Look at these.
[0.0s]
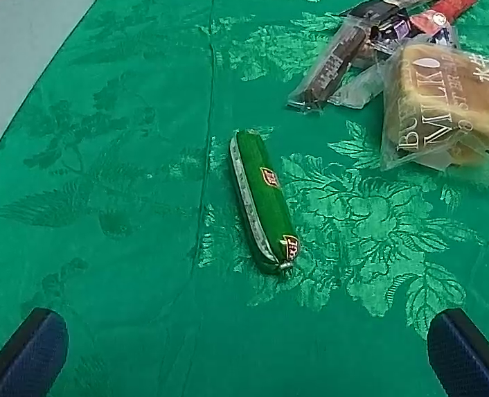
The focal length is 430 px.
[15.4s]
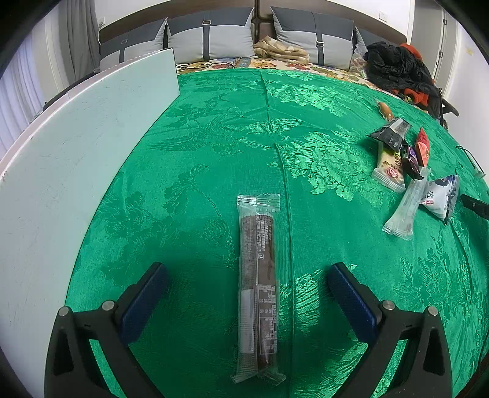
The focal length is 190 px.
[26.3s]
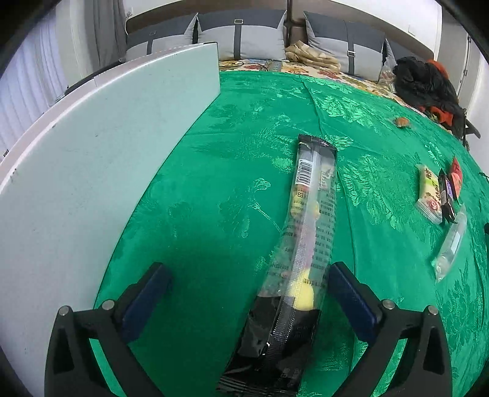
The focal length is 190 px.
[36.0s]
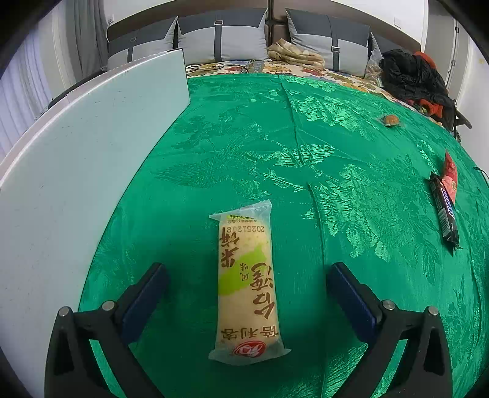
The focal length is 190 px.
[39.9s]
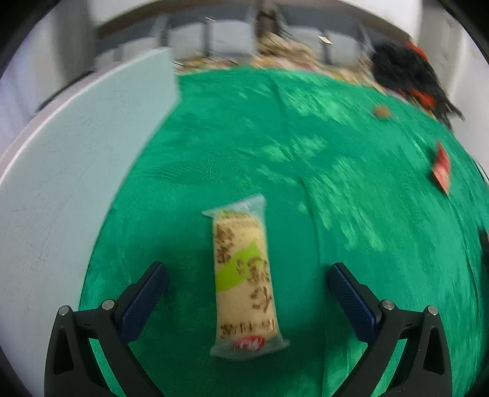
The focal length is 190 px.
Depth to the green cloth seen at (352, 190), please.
about 0.156 m
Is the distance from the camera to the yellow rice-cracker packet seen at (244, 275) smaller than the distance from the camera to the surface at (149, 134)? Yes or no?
yes
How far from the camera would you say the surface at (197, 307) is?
about 0.104 m
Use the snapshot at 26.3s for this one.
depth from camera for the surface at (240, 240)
about 0.133 m
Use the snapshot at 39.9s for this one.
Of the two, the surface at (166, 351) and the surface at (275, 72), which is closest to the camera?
the surface at (166, 351)
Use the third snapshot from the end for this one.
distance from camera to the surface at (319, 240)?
about 0.119 m
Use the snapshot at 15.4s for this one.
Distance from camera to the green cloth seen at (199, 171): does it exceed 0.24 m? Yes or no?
no
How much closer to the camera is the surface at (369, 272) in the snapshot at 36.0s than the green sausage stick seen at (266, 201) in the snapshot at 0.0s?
0.114 m
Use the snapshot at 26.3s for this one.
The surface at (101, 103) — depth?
about 0.080 m
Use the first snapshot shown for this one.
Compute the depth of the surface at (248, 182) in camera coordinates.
about 0.239 m
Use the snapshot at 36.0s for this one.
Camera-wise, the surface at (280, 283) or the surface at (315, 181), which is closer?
the surface at (280, 283)
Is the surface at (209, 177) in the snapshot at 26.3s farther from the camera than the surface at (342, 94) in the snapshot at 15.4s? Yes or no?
no
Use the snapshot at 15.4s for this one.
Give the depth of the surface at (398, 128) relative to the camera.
about 0.202 m
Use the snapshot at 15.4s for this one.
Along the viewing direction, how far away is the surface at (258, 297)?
about 0.101 m
